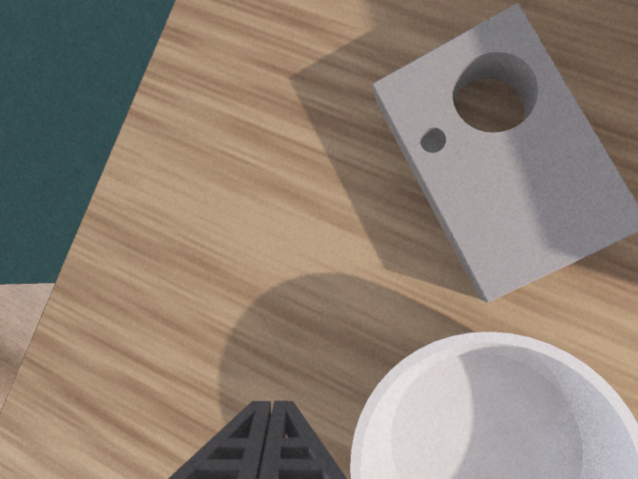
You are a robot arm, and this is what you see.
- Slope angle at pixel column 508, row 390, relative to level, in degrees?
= 0
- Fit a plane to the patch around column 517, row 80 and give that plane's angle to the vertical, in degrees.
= 0
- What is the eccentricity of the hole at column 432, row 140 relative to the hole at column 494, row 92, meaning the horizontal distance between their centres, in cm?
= 3
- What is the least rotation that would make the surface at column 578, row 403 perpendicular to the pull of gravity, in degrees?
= 71
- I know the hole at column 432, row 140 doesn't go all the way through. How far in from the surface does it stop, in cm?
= 1
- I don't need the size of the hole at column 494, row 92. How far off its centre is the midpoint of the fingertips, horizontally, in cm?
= 12
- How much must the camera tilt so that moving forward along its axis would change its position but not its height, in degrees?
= 78
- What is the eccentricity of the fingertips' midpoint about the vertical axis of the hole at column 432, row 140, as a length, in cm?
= 9
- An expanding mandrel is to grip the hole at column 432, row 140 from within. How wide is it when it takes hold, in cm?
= 1
